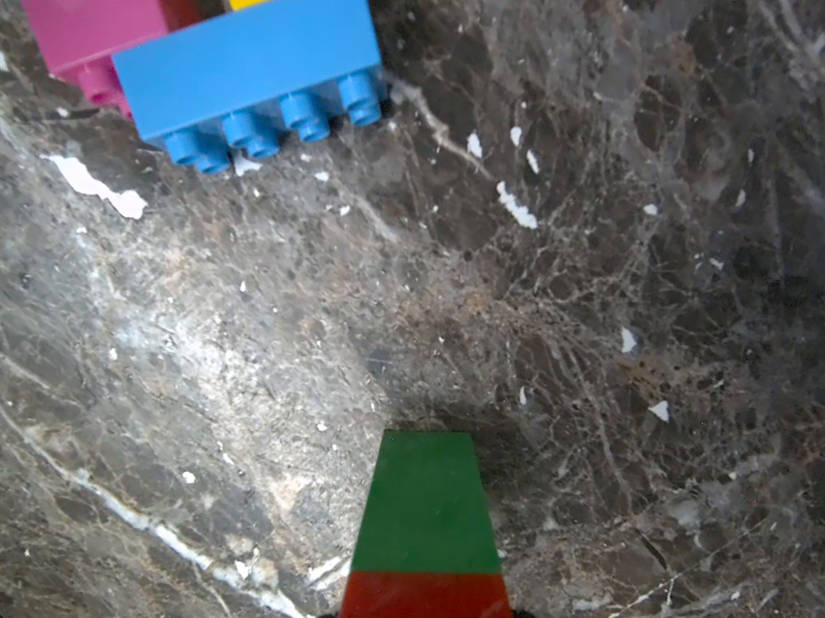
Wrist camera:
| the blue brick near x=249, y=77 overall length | 0.063 metres. |
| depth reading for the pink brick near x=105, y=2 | 0.113 metres. |
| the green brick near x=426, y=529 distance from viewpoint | 0.110 metres. |
